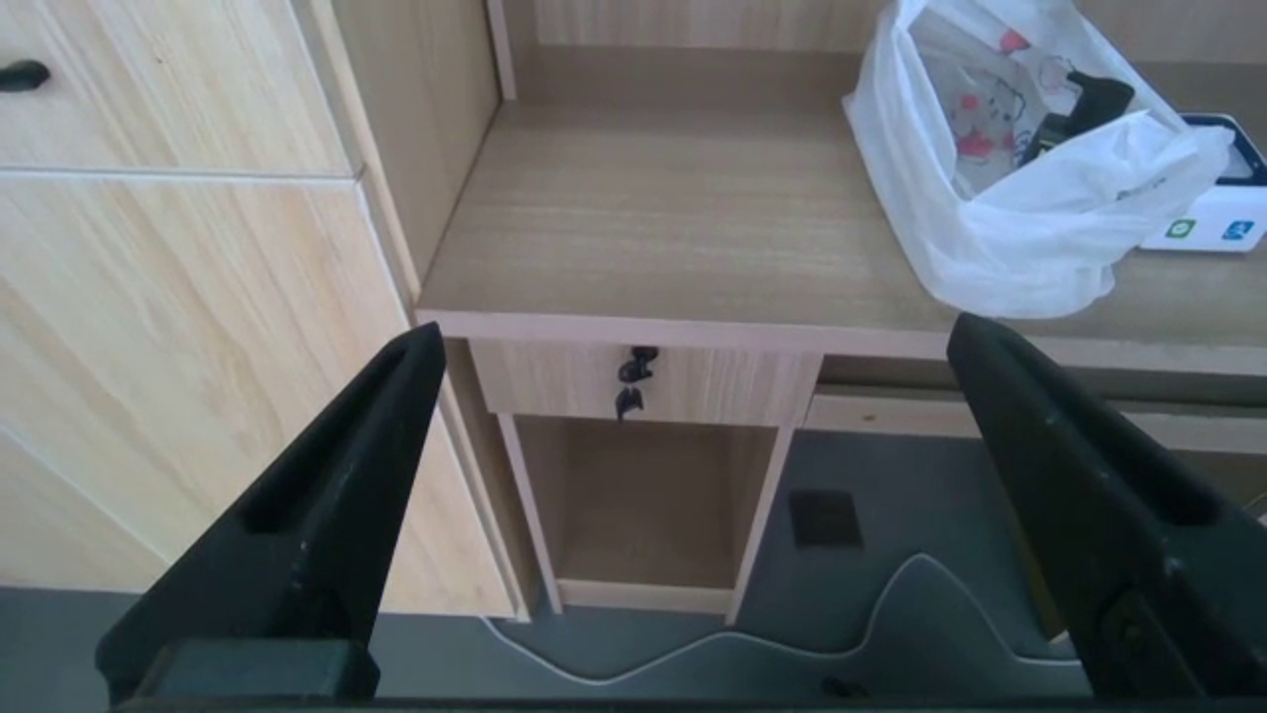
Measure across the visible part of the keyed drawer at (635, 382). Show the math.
Real size ~ 26.7 cm
Endpoints: (480, 375), (812, 391)
Size in the image = sqrt((812 - 480)**2 + (391 - 375)**2) = 332 px
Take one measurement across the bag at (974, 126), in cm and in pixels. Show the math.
Real size ~ 24.9 cm
Endpoints: (874, 43), (1125, 251)
Size in the image = sqrt((1125 - 874)**2 + (251 - 43)**2) = 326 px
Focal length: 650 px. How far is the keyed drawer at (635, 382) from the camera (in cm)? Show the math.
Distance from the camera = focal length * real size / size in the image = 650 * 26.7 / 332 = 52.3 cm
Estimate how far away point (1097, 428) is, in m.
0.096
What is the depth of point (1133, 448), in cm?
9.1
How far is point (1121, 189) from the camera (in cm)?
39.0
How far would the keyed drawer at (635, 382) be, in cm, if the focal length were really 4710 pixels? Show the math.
Distance from the camera = focal length * real size / size in the image = 4710 * 26.7 / 332 = 378.8 cm
